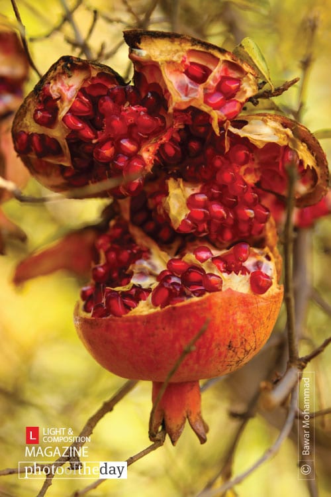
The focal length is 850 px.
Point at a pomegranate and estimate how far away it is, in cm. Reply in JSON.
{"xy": [171, 209], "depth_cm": 36.2}
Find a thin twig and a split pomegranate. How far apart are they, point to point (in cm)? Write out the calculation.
Thin twig: pixel (290, 265), depth: about 31.2 cm
Split pomegranate: pixel (174, 313), depth: about 33.6 cm
Offset across the image: about 4.6 cm
Depth offset = 33.6 - 31.2 = 2.4 cm
Total distance = sqrt(offset across the image^2 + depth offset^2) = sqrt(4.6^2 + 2.4^2) = 5.2 cm
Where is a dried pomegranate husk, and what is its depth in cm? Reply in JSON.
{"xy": [191, 73], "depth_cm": 33.8}
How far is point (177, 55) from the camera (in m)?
0.33
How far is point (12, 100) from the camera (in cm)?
46.3
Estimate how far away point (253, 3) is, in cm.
43.6
